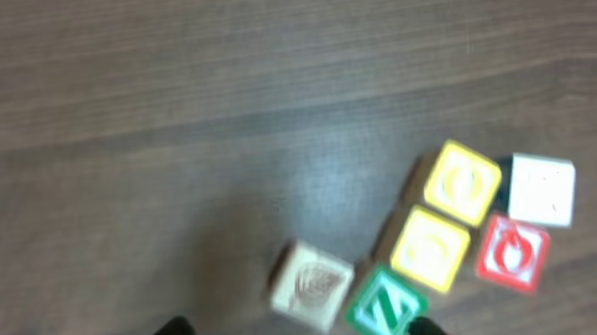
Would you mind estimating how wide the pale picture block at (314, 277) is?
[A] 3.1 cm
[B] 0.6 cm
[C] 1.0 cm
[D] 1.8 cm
A

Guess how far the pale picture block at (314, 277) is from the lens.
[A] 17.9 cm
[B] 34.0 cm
A

